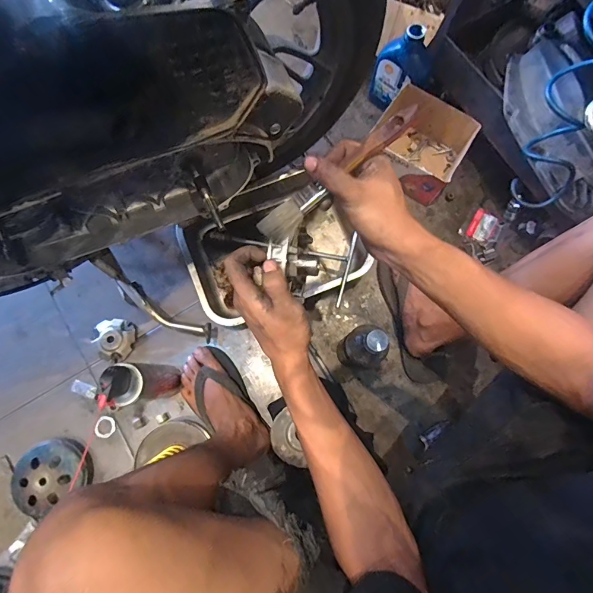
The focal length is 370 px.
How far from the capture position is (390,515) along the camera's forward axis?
0.376m

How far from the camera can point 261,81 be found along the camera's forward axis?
37.7cm

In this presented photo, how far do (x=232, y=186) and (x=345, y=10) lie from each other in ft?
0.966

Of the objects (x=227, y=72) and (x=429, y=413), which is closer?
(x=227, y=72)

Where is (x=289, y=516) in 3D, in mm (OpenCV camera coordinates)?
(-7, 213, 358)

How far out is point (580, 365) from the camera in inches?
13.66

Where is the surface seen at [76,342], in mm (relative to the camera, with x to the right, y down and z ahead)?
(-465, 96, 785)

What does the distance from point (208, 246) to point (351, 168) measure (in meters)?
0.516

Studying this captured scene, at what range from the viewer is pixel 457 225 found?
837 mm

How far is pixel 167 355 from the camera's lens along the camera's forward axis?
30.38 inches

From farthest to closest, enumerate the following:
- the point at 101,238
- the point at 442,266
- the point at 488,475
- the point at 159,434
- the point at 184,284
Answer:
1. the point at 184,284
2. the point at 159,434
3. the point at 101,238
4. the point at 488,475
5. the point at 442,266

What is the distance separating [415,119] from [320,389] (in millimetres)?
773

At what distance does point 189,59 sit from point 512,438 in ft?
1.767

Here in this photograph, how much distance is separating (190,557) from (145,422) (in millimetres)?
512

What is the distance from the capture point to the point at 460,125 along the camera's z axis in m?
0.813

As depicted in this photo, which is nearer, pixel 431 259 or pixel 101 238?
pixel 431 259

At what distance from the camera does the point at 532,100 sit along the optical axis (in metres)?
0.671

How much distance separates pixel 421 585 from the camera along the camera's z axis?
35.4cm

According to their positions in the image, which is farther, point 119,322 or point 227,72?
point 119,322

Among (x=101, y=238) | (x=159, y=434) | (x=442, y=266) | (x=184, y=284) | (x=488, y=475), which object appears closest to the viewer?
(x=442, y=266)

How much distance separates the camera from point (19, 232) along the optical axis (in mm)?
525

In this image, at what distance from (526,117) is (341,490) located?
71.4 centimetres

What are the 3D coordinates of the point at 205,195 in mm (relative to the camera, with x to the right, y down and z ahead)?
(-129, -144, 524)
